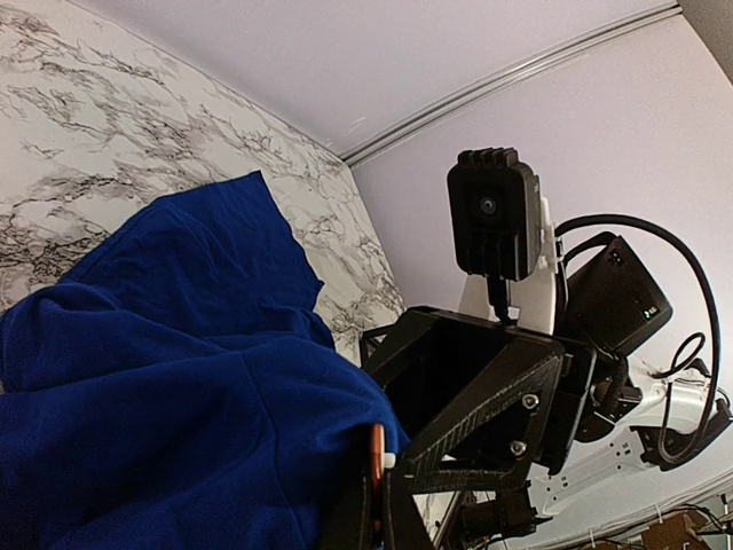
Operator: I'm trying to tell which is farther from the camera, the spot at pixel (562, 389) or the spot at pixel (364, 203).
Robot: spot at pixel (364, 203)
Operator: Range to the spot at pixel (182, 410)? [cm] Just the number.
Robot: 11.0
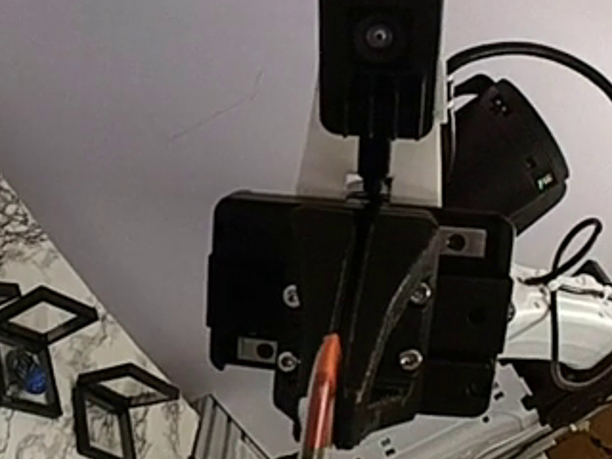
Operator: I'm trying to tell which is farther from the camera, the spot at pixel (18, 391) or the spot at pixel (121, 196).
Robot: spot at pixel (121, 196)
Operator: Range to the spot at pixel (398, 171)? [cm] Just the number.
Robot: 21.2
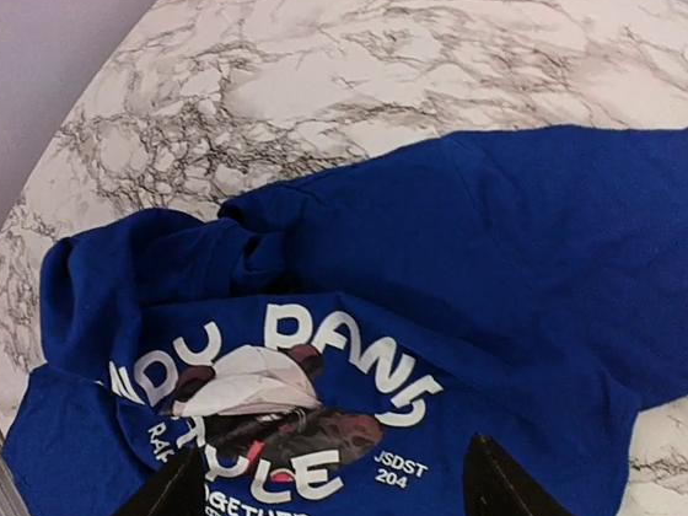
Operator: I'm trying to tell which is farther from the camera, the spot at pixel (111, 49) or the spot at pixel (543, 172).
Robot: spot at pixel (111, 49)
Operator: Range to the spot at pixel (26, 87)? [cm] Just the number.
Robot: 49.1
